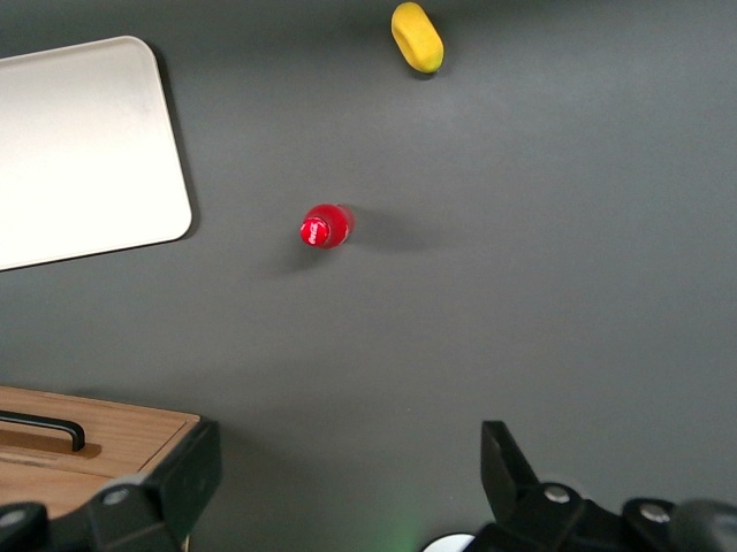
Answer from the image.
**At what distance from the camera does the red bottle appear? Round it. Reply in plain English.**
Along the camera's viewing axis, the red bottle is 46 centimetres out.

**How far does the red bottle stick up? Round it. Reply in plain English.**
In this pose, the height of the red bottle is 16 centimetres.

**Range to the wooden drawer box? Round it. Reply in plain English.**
The distance between the camera and the wooden drawer box comes out to 48 centimetres.

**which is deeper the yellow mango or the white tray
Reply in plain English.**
For the yellow mango versus the white tray, the deeper object is the white tray.

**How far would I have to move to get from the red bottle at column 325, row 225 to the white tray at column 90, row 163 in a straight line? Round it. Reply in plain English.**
The distance separating the red bottle at column 325, row 225 and the white tray at column 90, row 163 is roughly 39 centimetres.

